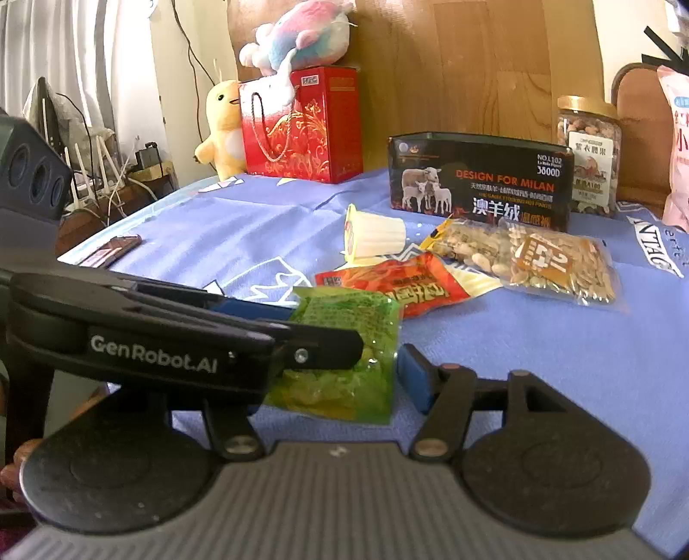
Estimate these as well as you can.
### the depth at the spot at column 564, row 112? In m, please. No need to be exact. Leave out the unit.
0.30

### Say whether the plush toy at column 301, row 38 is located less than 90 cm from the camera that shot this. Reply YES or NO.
YES.

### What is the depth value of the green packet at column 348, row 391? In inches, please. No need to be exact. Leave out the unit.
5

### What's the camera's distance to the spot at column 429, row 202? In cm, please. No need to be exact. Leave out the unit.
33

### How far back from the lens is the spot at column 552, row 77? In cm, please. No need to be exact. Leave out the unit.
32

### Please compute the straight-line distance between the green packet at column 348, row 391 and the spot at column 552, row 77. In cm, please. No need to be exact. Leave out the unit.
50

